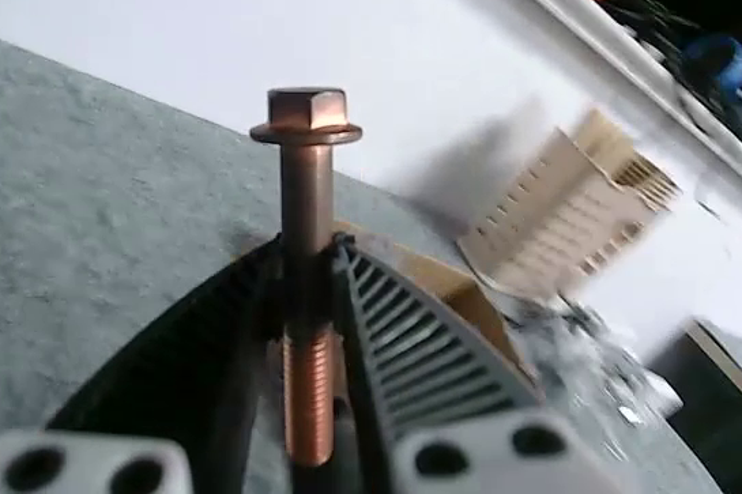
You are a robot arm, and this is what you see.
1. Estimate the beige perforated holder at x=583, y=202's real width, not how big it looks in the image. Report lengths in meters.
0.13 meters.
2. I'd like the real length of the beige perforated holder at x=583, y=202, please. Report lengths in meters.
0.19 meters.
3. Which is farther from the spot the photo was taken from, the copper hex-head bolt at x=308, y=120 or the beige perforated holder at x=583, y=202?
The beige perforated holder.
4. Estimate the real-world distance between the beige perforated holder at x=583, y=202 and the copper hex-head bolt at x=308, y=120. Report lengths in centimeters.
52 centimeters.
